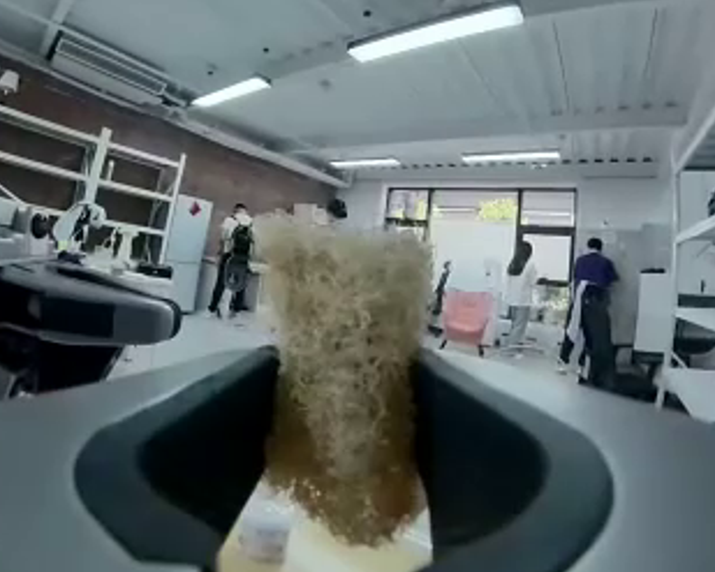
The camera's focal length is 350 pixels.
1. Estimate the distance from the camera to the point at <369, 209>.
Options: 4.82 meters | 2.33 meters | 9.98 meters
4.82 meters
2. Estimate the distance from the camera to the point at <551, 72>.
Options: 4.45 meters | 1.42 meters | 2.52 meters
2.52 meters
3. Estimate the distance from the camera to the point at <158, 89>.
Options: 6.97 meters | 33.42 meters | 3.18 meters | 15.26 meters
3.18 meters
